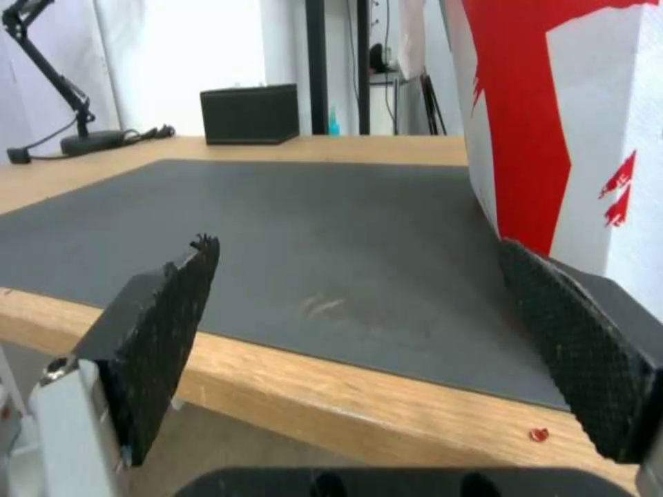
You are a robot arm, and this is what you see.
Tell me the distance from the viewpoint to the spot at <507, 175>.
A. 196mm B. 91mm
A
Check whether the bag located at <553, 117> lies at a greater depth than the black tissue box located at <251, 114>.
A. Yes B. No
B
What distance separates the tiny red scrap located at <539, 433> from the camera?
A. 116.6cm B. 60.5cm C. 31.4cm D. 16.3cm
D
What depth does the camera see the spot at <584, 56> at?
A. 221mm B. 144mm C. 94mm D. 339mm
B
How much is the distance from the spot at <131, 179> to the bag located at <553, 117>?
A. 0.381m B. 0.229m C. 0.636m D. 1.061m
C
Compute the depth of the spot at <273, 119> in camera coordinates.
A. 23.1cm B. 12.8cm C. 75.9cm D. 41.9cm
C
